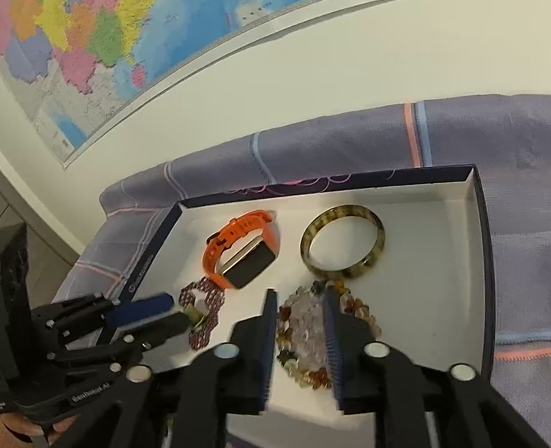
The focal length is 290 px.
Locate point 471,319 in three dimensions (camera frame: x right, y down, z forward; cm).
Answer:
(10.5, 5.2, 12.2)

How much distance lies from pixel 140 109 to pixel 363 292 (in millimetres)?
370

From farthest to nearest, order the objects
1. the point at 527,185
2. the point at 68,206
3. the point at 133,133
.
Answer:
the point at 68,206 > the point at 133,133 > the point at 527,185

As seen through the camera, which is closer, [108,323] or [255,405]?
[255,405]

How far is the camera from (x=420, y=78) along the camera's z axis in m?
0.20

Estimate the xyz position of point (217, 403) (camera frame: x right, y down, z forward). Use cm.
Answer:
(-1.5, 4.4, 5.9)

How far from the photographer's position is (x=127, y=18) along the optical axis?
9.31 inches

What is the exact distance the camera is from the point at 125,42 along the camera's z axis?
266mm

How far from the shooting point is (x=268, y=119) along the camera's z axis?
0.29 m

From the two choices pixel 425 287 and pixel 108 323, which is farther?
pixel 108 323

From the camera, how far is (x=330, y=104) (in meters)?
0.25

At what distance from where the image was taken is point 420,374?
62 mm

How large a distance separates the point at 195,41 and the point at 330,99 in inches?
6.01

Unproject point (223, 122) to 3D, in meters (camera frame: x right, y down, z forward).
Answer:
(-0.062, -0.119, 0.319)

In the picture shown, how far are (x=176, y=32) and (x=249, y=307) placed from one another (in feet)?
0.92

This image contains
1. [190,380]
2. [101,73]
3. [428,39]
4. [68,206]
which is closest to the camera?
[190,380]

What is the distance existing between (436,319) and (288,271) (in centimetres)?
11.1

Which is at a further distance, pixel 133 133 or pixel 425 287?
pixel 133 133

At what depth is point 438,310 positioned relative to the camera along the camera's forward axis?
137 mm

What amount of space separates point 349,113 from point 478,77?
124 mm

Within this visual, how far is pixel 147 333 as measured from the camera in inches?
6.72

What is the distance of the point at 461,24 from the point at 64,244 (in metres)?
1.62

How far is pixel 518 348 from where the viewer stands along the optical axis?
9.7 centimetres
